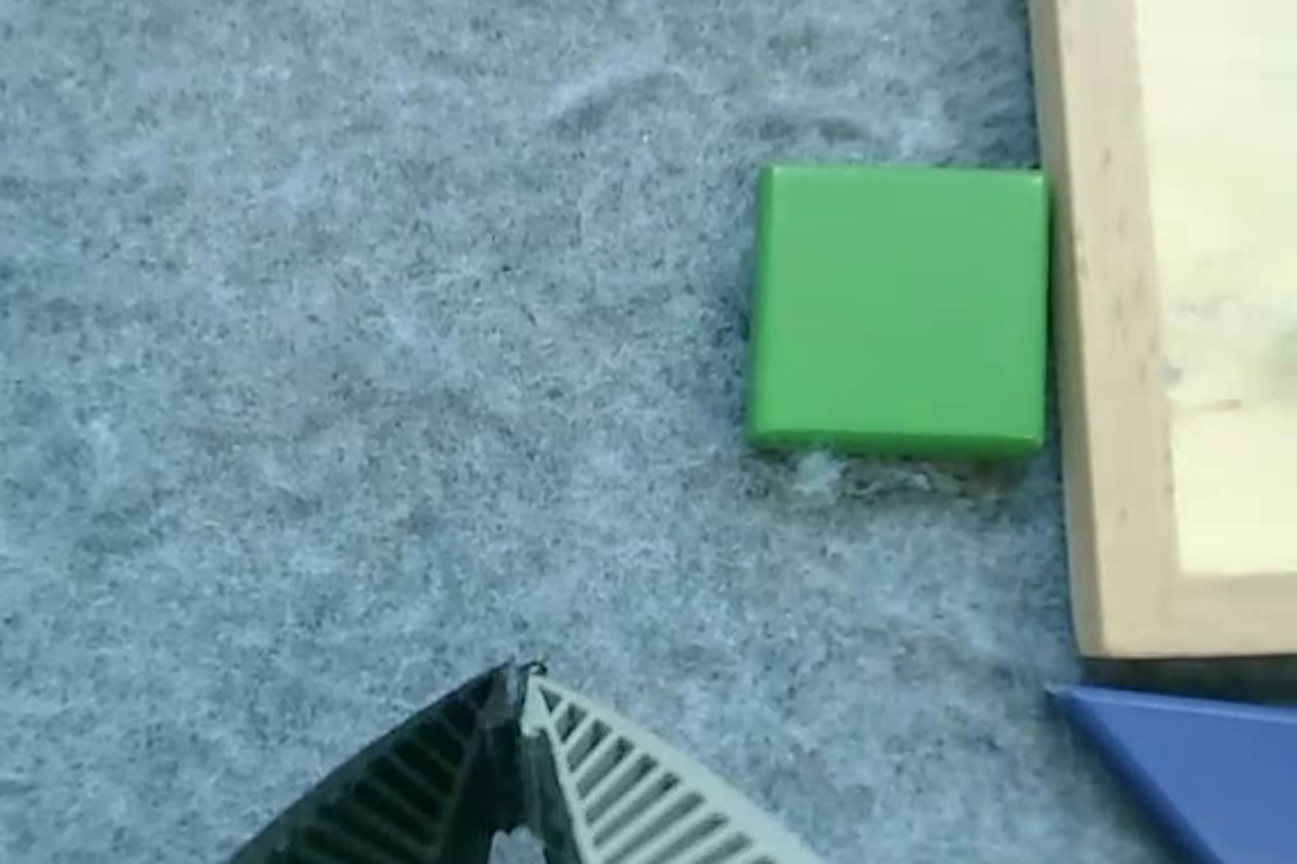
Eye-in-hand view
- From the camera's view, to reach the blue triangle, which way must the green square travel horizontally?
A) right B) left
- A
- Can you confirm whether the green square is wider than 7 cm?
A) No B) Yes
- A
